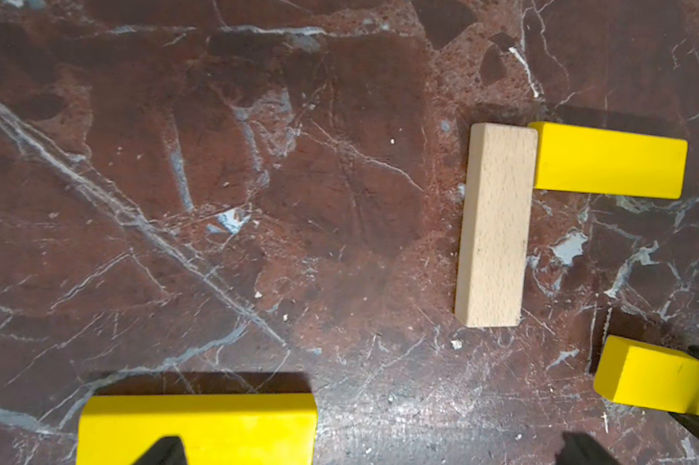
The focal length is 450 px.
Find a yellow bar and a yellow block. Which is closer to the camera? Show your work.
Yellow bar: pixel (652, 377), depth: about 23.7 cm
Yellow block: pixel (248, 435), depth: about 18.6 cm
Comparison: 18.6 < 23.7
Closer: yellow block
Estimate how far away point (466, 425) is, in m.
0.235
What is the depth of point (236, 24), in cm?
18.4
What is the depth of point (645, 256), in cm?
25.8
